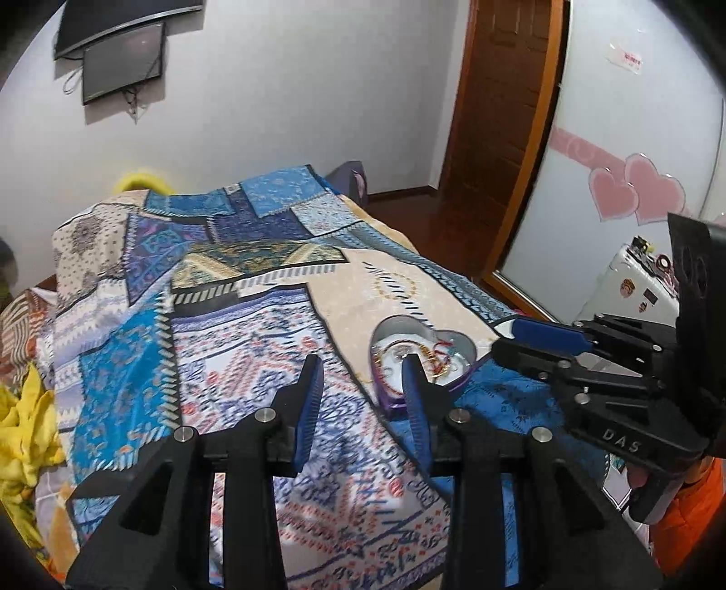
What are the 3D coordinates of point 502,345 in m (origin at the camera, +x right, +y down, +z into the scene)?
(0.081, 0.030, 0.147)

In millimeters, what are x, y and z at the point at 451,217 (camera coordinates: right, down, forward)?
(660, -565, 1975)

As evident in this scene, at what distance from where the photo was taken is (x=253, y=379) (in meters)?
0.234

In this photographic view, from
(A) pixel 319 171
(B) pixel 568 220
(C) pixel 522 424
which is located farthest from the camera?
(A) pixel 319 171

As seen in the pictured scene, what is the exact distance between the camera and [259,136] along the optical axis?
1.176 meters

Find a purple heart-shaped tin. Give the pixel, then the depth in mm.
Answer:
(458, 341), 254 mm

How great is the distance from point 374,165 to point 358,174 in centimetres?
39.9

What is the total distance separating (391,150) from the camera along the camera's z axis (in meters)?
1.732

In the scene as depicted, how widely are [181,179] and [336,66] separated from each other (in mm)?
993

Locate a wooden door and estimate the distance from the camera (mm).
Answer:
[504, 104], 1338 mm

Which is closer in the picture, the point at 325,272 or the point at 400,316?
the point at 400,316

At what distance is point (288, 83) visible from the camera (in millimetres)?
1064

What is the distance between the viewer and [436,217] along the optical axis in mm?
1941

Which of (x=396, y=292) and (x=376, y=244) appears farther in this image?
(x=376, y=244)

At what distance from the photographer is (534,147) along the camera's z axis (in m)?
0.852

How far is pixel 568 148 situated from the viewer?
30.01 inches

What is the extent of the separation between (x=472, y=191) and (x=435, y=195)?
0.391 meters

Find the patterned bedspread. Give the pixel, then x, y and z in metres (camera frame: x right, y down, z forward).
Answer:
[254,326], at (-0.114, 0.035, 0.277)

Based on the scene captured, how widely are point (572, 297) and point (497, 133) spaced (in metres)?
1.201

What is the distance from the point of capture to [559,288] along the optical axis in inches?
39.93
